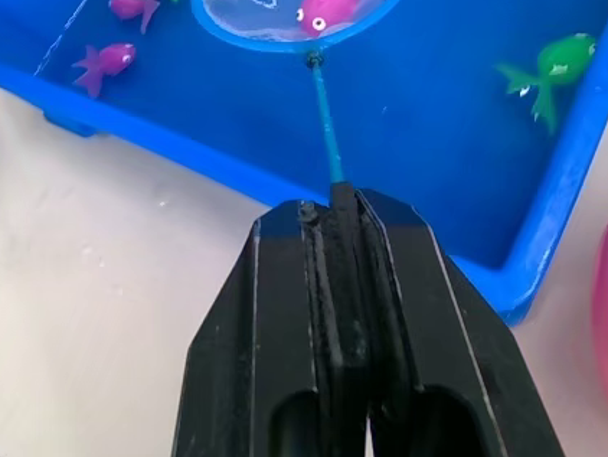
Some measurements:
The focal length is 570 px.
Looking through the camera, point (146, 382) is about 10.8in away.
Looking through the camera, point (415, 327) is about 2.4in away.
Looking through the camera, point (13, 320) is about 12.5in away.
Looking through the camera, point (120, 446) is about 10.7in away.
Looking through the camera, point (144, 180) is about 12.0in away.
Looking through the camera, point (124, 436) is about 10.7in away.
